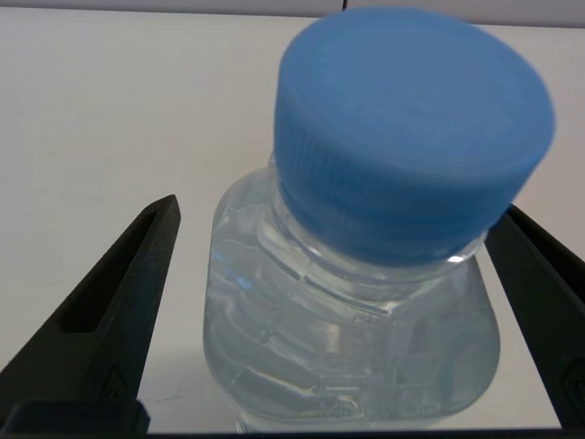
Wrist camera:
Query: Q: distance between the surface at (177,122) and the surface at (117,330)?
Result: 234 mm
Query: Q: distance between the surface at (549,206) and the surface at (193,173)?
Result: 242 mm
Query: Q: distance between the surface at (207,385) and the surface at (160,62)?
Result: 261 mm
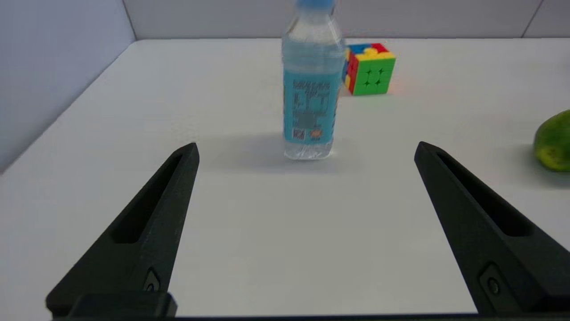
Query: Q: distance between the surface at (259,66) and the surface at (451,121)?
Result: 319 mm
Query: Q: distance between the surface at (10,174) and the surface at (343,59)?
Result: 380 mm
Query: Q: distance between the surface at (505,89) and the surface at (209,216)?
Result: 481 mm
